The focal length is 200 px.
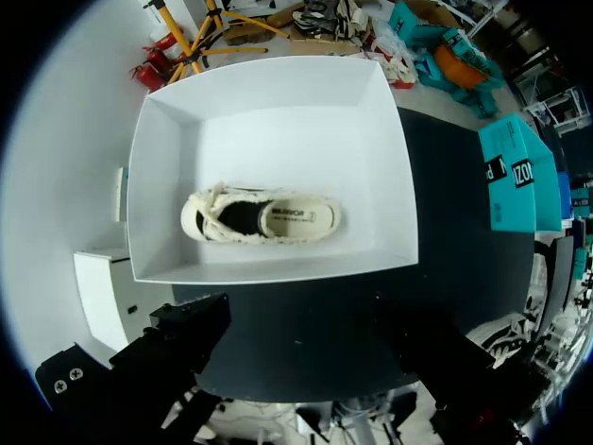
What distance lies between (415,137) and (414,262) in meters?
0.295

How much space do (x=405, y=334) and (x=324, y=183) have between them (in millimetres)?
302

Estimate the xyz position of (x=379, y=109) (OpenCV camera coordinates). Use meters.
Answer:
(0.125, -0.176, 0.252)

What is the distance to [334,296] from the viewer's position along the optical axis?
34.0 cm

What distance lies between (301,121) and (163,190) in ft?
0.928

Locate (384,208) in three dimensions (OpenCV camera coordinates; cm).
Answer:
(13.6, -2.3, 28.8)

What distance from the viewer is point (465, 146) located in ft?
1.128

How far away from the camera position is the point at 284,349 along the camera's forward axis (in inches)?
13.33

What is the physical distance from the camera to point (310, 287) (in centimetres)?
34.0

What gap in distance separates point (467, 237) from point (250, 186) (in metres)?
0.491

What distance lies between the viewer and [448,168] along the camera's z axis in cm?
34.3

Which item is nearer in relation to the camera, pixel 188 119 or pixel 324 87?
pixel 324 87

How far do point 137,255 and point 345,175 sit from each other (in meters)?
0.362

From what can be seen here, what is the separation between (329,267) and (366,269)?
0.168ft

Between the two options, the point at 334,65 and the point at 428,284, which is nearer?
the point at 334,65

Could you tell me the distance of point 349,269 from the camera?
0.722ft

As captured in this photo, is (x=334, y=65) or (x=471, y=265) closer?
(x=334, y=65)

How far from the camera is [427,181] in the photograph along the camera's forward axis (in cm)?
34.3

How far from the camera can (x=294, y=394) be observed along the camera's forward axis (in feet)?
1.103

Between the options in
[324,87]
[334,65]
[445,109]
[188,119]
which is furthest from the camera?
[445,109]

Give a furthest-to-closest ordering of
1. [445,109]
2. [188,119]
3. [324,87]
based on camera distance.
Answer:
[445,109]
[188,119]
[324,87]

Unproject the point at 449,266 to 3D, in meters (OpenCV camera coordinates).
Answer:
(0.339, 0.096, 0.338)

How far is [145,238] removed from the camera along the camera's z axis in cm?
23.8
